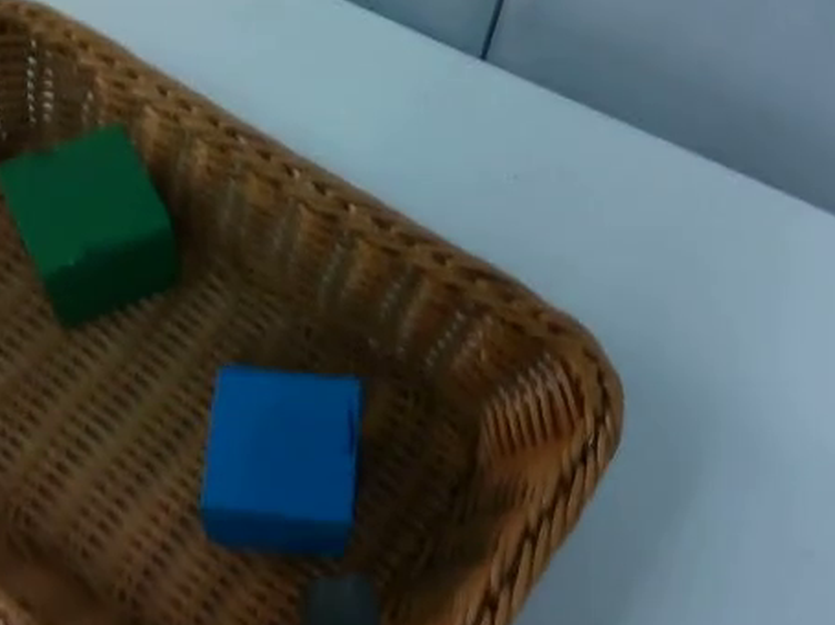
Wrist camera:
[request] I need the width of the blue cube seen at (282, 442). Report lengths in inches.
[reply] Close to 1.9 inches.
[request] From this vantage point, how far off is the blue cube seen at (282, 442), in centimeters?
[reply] I'd say 36.4 centimeters.
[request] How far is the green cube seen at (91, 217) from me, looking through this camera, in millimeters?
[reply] Depth: 394 millimeters.
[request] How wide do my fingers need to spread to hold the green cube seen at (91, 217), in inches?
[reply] Looks like 1.9 inches.
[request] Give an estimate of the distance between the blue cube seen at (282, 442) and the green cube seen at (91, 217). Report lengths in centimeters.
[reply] Estimated: 10.6 centimeters.
